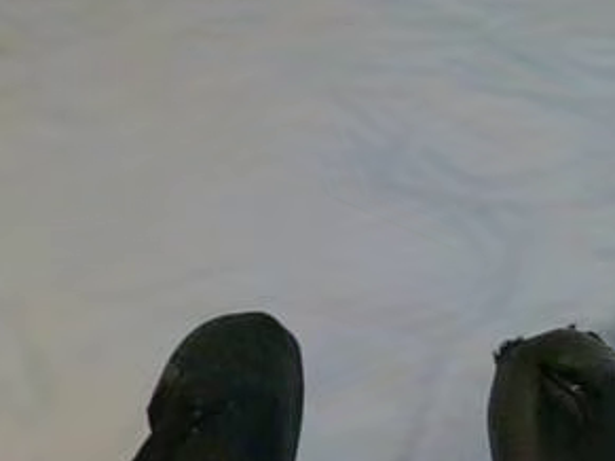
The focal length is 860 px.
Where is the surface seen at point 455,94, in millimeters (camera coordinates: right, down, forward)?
(97, -88, 575)

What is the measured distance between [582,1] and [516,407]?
2.016 ft

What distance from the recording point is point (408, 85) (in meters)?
0.59

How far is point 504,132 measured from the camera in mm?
532

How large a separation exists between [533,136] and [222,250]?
0.649 ft

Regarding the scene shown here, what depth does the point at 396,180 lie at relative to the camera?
1.675 feet

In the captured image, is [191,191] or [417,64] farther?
[417,64]

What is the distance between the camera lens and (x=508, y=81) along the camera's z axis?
0.58 metres

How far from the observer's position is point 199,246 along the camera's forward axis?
1.614ft

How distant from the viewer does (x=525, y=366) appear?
89mm

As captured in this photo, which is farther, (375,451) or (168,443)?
(375,451)

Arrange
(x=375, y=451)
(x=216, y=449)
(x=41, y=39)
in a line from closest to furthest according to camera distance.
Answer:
(x=216, y=449) → (x=375, y=451) → (x=41, y=39)

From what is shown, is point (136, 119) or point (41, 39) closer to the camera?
point (136, 119)

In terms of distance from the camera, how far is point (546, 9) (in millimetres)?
648

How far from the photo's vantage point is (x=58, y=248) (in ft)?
1.68

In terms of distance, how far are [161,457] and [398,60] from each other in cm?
57.5

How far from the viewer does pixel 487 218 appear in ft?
1.54

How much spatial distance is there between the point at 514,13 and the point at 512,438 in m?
0.60

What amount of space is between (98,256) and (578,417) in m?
0.45

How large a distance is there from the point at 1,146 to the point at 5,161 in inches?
0.92

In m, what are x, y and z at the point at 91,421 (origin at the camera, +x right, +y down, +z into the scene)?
(-0.100, 0.090, 0.401)

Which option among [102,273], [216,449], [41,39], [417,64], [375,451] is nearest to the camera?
[216,449]

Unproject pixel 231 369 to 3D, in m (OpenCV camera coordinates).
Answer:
(-0.007, 0.014, 0.085)
